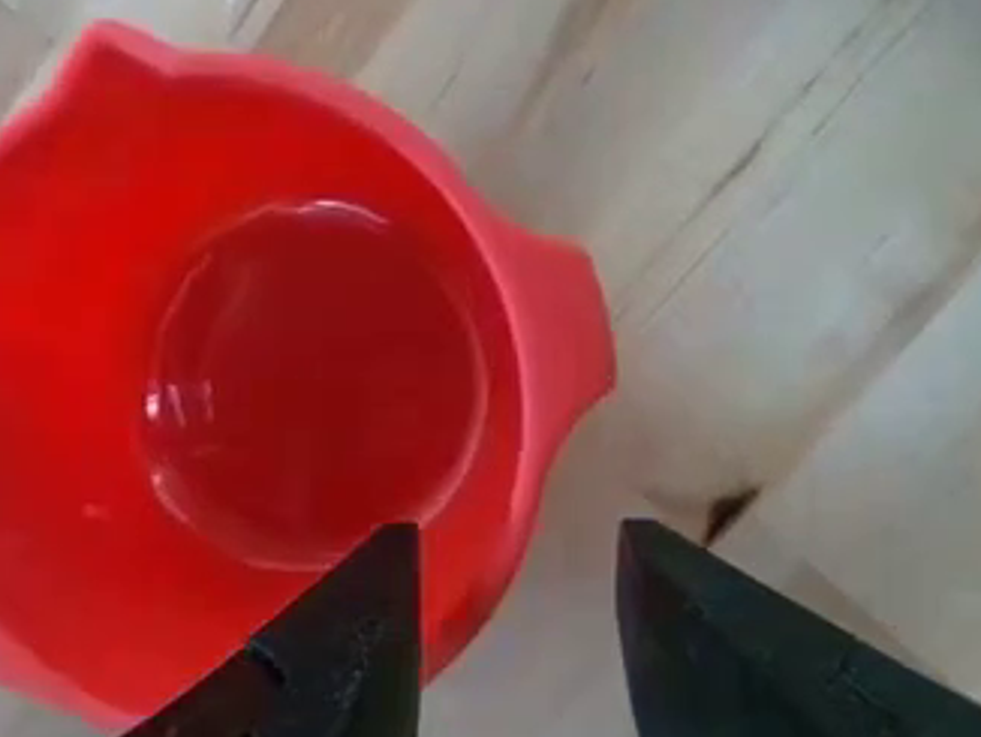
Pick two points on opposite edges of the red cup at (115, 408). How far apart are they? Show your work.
True size ≈ 7.9 cm
Endpoints: (51, 700), (195, 51)
Apparent size = sqrt((195 - 51)^2 + (700 - 51)^2) = 665 px
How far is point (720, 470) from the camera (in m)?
0.151
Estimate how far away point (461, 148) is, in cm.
15.3
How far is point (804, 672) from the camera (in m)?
0.070
